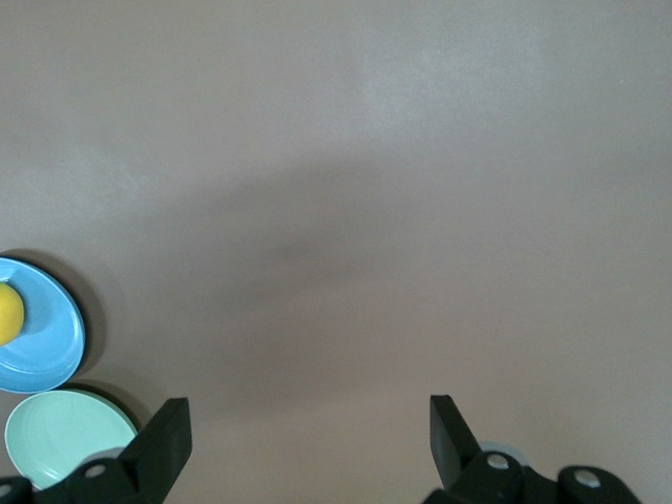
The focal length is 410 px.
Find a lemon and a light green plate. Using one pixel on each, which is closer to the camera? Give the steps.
Lemon: pixel (13, 314), depth ≈ 51.5 cm
Light green plate: pixel (57, 427), depth ≈ 59.7 cm
Compare the depths: 51.5 < 59.7
Closer: lemon
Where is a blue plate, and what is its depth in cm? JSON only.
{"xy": [43, 357], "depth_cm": 55.8}
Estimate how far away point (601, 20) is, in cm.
40.9
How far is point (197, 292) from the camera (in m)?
0.525
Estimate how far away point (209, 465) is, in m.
0.607
